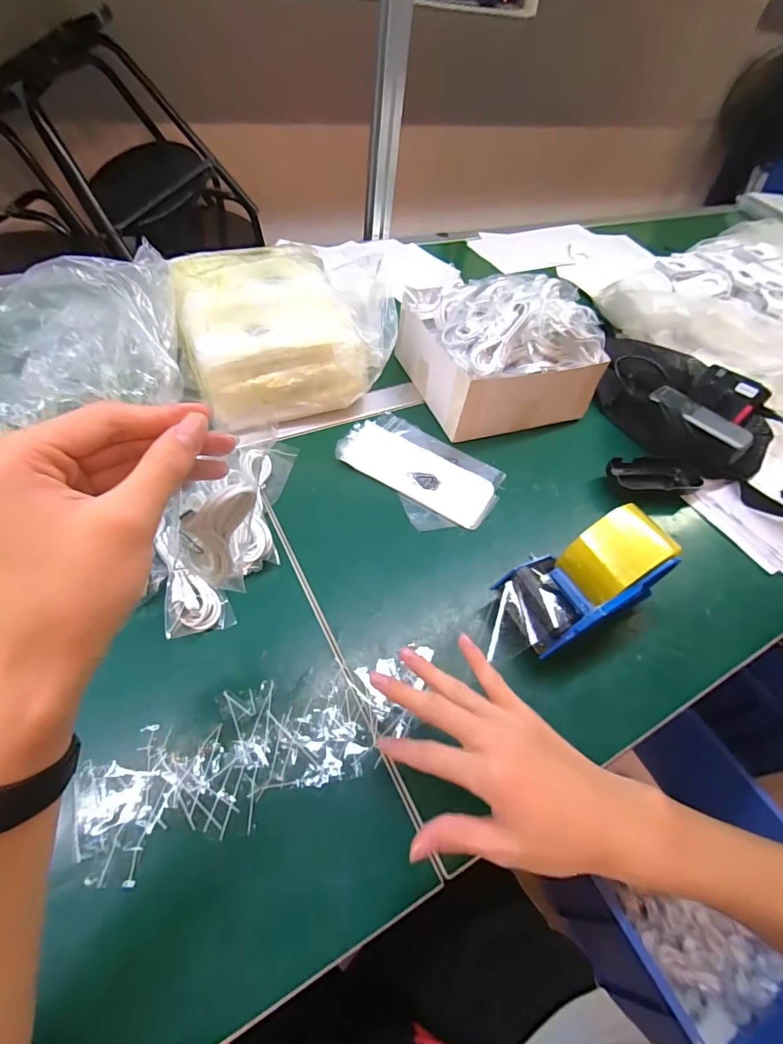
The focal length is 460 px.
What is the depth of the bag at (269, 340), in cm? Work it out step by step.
Edge pixels: (179, 337), (396, 337)
Physical size ≈ 27.3 cm
Apparent size = 396 - 179 = 217 px
Depth = focal length × physical size / apparent size = 460 × 27.3 / 217 = 57.9 cm
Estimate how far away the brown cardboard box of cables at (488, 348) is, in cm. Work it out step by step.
Edge pixels: (395, 355), (607, 356)
Physical size ≈ 27.5 cm
Apparent size = √((607 - 395)² + (356 - 355)²) = 212 px
Depth = focal length × physical size / apparent size = 460 × 27.5 / 212 = 59.7 cm
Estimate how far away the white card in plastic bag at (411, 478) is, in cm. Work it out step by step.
Edge pixels: (342, 439), (487, 516)
Physical size ≈ 19.0 cm
Apparent size = √((487 - 342)² + (516 - 439)²) = 164 px
Depth = focal length × physical size / apparent size = 460 × 19.0 / 164 = 53.3 cm
